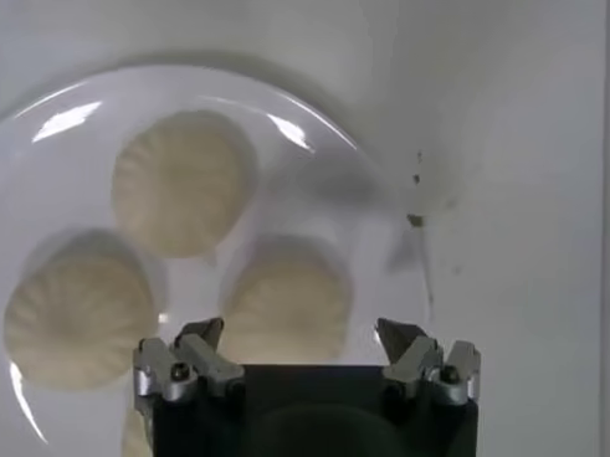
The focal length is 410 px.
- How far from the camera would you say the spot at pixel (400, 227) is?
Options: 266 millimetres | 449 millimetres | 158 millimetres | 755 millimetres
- 266 millimetres
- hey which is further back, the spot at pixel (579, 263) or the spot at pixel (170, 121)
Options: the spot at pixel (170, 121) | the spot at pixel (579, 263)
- the spot at pixel (579, 263)
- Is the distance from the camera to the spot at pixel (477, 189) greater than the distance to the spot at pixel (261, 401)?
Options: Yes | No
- Yes
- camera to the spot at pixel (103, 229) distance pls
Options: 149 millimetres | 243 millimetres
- 243 millimetres
